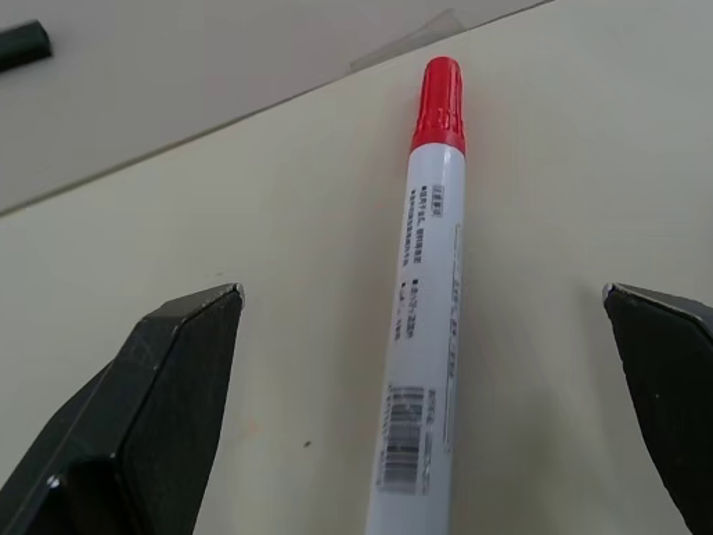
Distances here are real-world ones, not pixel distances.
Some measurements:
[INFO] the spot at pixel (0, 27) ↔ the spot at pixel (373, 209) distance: 15.2cm.
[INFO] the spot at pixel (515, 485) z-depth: 9.9cm.
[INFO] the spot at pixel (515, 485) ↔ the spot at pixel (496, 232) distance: 5.6cm.
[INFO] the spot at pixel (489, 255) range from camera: 12.4cm.
